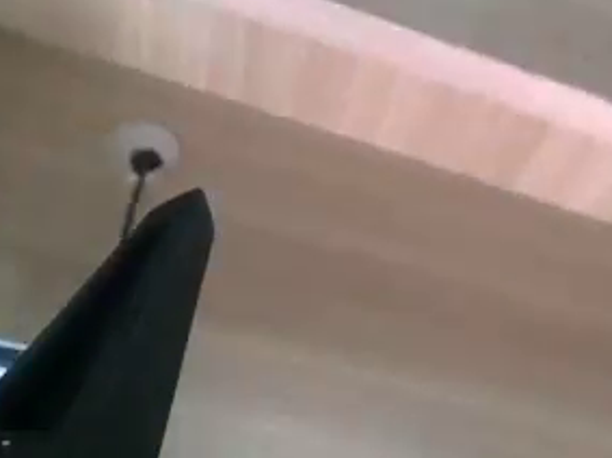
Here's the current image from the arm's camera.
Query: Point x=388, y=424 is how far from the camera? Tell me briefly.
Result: The scene depth at point x=388, y=424 is 50.8 cm.
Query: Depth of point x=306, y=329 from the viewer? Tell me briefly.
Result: The distance between the lens and point x=306, y=329 is 53.2 cm.
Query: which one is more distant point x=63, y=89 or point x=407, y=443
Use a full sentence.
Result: Between point x=63, y=89 and point x=407, y=443, the more distant from the lens is point x=63, y=89.
